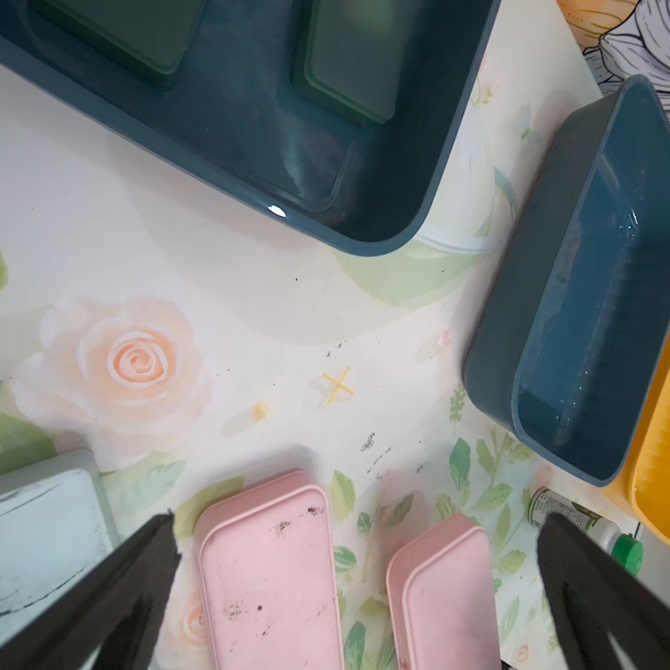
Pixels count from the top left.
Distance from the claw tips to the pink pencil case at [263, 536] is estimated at 17.5cm.
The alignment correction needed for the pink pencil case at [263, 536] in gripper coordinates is 6.3cm left and 13.3cm down.
